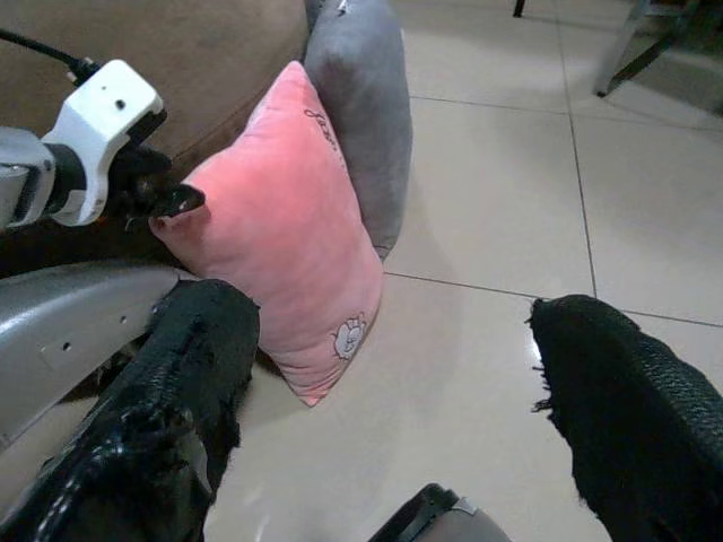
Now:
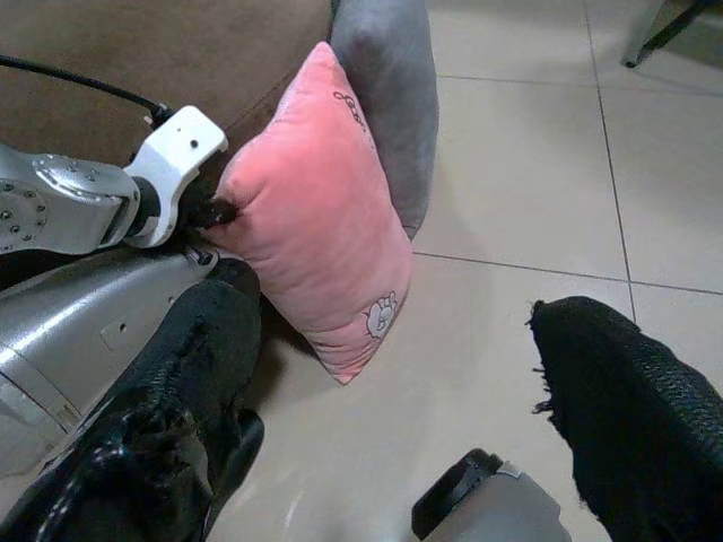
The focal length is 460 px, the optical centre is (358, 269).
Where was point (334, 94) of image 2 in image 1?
[305, 112]
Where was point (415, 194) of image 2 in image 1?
[387, 215]
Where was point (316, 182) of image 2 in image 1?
[282, 201]
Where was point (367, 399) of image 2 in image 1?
[334, 422]
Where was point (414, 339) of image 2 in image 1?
[383, 361]
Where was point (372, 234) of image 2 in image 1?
[340, 254]
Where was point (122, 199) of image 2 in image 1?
moved
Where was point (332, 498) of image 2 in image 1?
[294, 526]
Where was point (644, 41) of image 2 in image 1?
[614, 72]
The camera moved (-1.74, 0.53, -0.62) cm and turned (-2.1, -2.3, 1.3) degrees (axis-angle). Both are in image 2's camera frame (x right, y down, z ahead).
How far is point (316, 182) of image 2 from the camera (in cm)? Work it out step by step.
Same point in image 1: (282, 201)
Lens distortion: small
Corrected for the turn = (282, 201) rotated by (2.1, 2.3, -1.3) degrees = (299, 186)
Disparity in x = 299 − 316 = -17 px
Pixels from centre = 299 − 358 = -59 px
Depth = (focal length × move right − pixels from centre × move ahead) ÷ disparity = (460 × (-1.74) − (-59) × (-0.62)) ÷ (-17) = (-800.4 − 36.58) ÷ (-17) = -836.98 ÷ (-17) = 49.2 cm
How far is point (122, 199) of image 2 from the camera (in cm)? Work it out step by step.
Same point in image 1: it moved, so can't triangulate
Depth ≈ 31.1 cm
